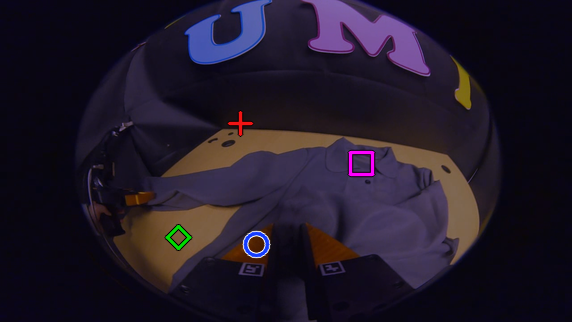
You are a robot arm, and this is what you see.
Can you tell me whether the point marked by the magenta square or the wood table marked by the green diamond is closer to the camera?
The wood table marked by the green diamond.

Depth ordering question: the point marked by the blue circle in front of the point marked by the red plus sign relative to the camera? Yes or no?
Yes.

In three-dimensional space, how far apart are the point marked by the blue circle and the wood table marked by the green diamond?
9.5 in.

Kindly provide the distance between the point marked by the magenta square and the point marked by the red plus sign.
17.6 in.

